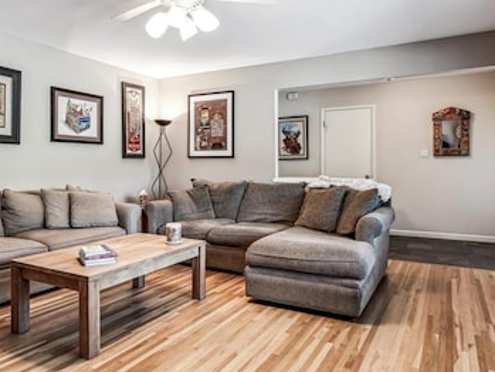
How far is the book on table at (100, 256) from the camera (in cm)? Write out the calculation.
Opposite edges: (78, 257), (117, 254)
Real size ~ 24.5 cm
Size in pixels = sqrt((117 - 78)**2 + (257 - 254)**2) = 39 px
Focal length ~ 400 px
Depth = focal length * real size / size in pixels = 400 * 24.5 / 39 = 251.3 cm
